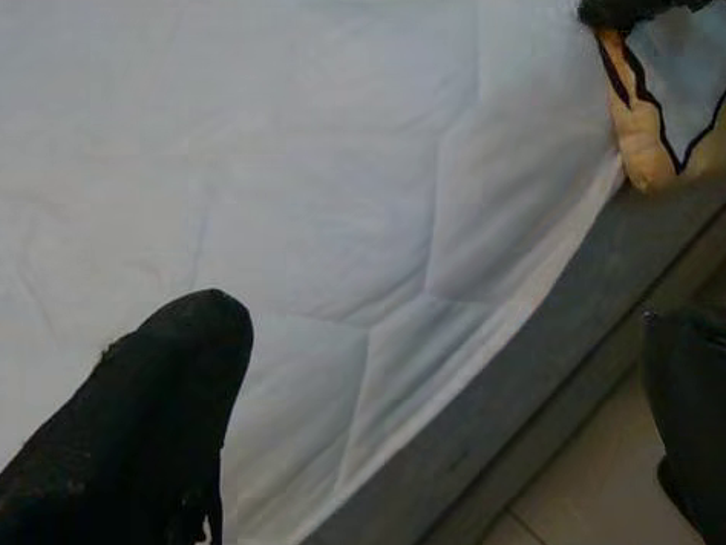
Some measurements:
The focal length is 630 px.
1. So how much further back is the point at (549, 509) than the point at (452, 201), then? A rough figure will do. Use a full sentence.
Relative to the camera, the point at (549, 509) is deeper than the point at (452, 201) by 19 inches.
